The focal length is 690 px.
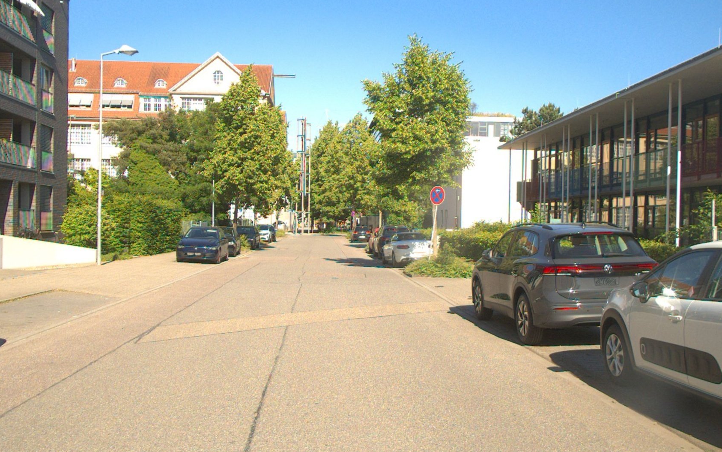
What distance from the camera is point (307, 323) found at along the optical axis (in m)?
11.3

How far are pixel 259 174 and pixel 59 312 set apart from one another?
88.4 feet

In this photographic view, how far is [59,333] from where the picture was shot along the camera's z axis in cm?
1001

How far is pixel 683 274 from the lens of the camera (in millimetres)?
6152

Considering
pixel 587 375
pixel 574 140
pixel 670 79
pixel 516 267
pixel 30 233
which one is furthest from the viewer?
pixel 574 140

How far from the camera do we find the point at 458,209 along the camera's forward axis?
59.9m

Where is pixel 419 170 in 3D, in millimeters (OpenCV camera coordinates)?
(2014, -1817, 23945)

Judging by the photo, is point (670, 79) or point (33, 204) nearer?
point (670, 79)

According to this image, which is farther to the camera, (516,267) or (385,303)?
(385,303)

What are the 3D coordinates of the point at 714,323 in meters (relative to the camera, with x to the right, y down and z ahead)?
(2.79, 0.73, 5.51)

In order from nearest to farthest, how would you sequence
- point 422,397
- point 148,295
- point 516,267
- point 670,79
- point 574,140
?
point 422,397 < point 516,267 < point 148,295 < point 670,79 < point 574,140

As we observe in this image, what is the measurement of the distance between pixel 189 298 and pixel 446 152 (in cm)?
1218

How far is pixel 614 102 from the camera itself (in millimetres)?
30629

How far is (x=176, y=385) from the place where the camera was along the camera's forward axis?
22.2 feet

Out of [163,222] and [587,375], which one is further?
[163,222]

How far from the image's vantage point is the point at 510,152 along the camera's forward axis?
48817 millimetres

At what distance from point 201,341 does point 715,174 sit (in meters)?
21.3

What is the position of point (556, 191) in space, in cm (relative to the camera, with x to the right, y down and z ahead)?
(1148, -197, 4095)

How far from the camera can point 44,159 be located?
1377 inches

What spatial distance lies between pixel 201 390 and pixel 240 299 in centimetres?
850

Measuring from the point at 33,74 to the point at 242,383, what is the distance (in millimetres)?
32037

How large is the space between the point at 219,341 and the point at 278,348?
105 centimetres

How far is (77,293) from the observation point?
1552 centimetres
